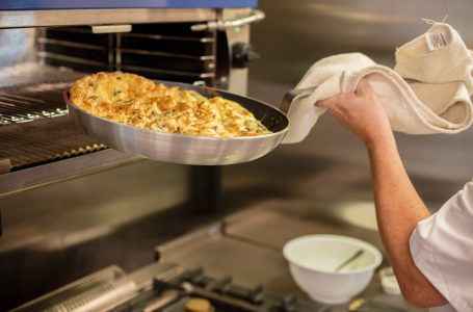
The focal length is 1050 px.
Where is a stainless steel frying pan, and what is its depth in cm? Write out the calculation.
Position in the image: (186, 143)
Edges: (72, 118), (284, 134)
Span in pixels = sqrt((284 - 72)^2 + (134 - 118)^2) = 213 px
Actual span ≈ 26.7 cm
Depth = focal length * actual span / span in pixels = 1050 * 26.7 / 213 = 131.6 cm
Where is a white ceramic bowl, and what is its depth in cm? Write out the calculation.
Position in the image: (324, 263)
Edges: (286, 259), (373, 271)
Span in pixels = sqrt((373 - 286)^2 + (271 - 259)^2) = 88 px
Actual span ≈ 16.4 cm
Depth = focal length * actual span / span in pixels = 1050 * 16.4 / 88 = 195.7 cm
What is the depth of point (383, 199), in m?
1.46
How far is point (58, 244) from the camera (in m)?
1.89
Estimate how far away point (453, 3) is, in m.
1.87
